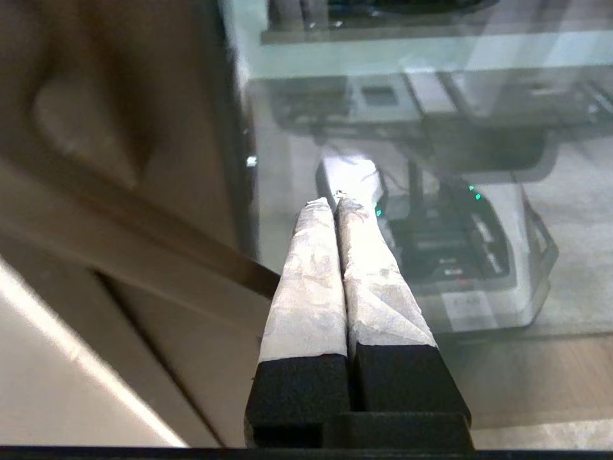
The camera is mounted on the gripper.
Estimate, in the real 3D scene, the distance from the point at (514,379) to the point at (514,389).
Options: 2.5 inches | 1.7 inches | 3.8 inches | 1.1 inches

1.1 inches

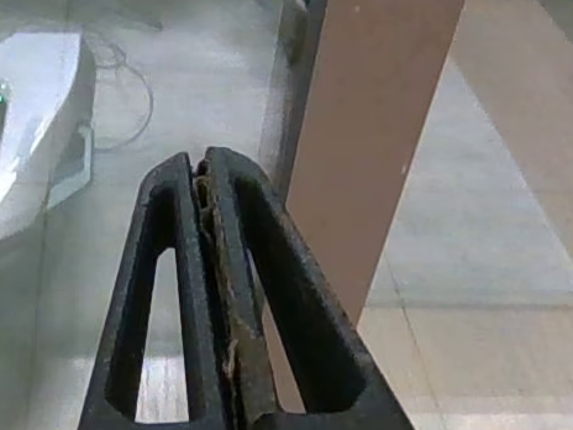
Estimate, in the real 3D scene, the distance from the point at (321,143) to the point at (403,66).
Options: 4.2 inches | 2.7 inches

2.7 inches

